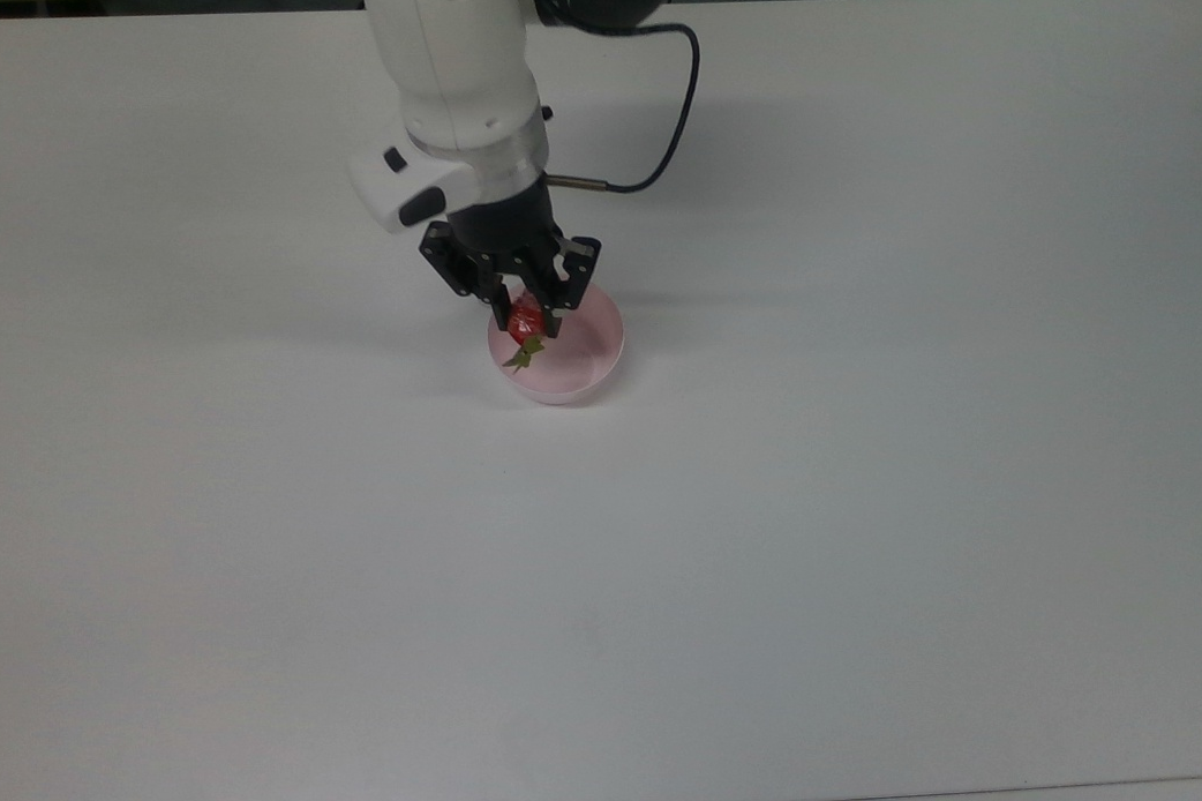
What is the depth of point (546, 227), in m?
0.72
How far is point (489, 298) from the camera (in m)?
0.80
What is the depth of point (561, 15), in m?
0.65
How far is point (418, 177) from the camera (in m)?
0.64
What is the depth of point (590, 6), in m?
0.63
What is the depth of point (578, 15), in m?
0.64
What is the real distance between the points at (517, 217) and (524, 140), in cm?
6.5
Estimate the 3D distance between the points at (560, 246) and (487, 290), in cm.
8.3
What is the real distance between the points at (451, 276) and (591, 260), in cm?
11.8
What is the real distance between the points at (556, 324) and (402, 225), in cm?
19.8
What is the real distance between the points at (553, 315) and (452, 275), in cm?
8.4
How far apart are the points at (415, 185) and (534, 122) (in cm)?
8.4
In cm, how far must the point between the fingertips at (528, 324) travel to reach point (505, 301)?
2.7
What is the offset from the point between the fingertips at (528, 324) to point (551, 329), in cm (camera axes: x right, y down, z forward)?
2.0, 0.5, -1.8
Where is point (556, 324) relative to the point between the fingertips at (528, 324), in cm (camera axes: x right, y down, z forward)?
2.4, 0.1, -1.9
